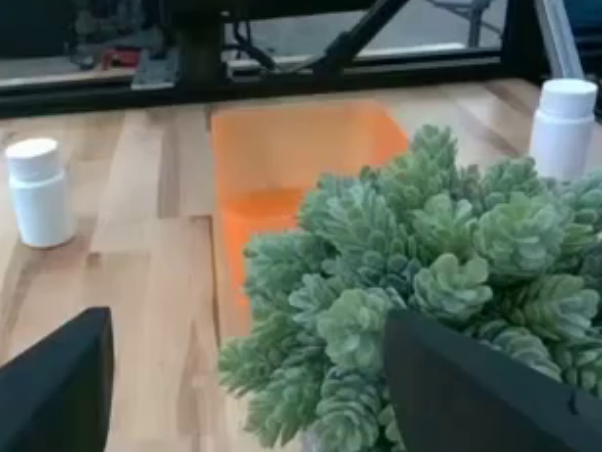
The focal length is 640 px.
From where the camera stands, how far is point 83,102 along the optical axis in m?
0.67

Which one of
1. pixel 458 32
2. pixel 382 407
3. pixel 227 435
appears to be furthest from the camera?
pixel 458 32

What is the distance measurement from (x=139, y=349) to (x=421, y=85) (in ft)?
1.70

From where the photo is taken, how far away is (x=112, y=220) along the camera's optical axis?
47.1 centimetres

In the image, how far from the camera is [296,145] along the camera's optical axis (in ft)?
1.50

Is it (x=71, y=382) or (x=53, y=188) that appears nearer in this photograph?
(x=71, y=382)

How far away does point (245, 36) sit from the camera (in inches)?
30.53

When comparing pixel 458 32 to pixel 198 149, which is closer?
pixel 198 149

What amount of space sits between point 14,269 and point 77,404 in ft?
1.24

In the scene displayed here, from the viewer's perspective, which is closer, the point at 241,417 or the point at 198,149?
the point at 241,417

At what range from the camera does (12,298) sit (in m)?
0.39

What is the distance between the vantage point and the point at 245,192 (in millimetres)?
435

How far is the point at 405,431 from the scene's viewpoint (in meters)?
0.10

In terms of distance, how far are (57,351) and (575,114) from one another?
485mm

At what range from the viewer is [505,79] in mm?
764

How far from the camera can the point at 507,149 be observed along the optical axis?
0.61 metres

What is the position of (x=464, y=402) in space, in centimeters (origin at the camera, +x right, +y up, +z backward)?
(2.0, -2.2, -8.4)

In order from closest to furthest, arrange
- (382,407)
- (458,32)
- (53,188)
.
(382,407), (53,188), (458,32)

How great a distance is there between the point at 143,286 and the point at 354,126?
0.643 feet

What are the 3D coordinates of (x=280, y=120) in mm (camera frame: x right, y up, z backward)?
(-17, 80, -484)

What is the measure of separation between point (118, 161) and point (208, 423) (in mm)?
315

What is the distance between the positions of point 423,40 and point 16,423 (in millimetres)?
810

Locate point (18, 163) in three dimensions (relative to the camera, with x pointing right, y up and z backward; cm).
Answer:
(-19.4, 4.3, -41.0)
